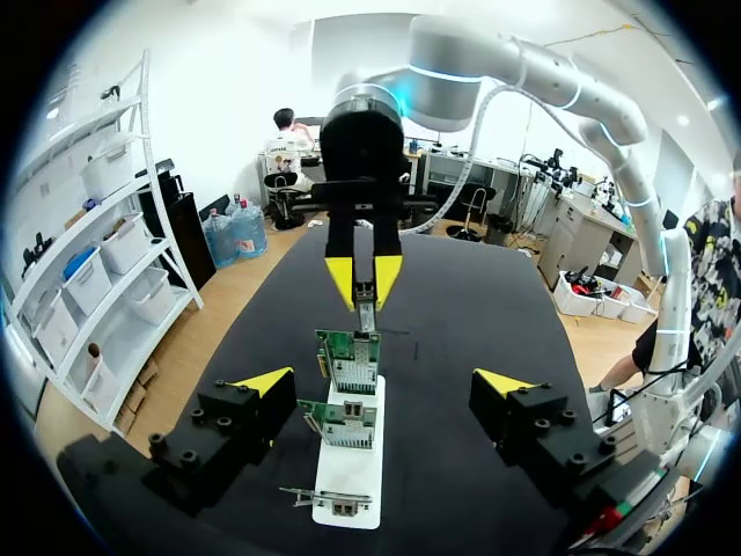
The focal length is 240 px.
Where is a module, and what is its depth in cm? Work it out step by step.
Pixel: (349, 353)
Edges: (318, 361), (378, 363)
Apparent span = sqrt((378 - 318)**2 + (363 - 361)**2) = 60 px
Physical span ~ 6.6 cm
Distance from the camera = focal length * physical span / apparent span = 240 * 6.6 / 60 = 26.4 cm
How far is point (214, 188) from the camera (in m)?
1.794
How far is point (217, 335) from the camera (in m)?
1.232
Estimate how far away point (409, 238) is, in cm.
68.4
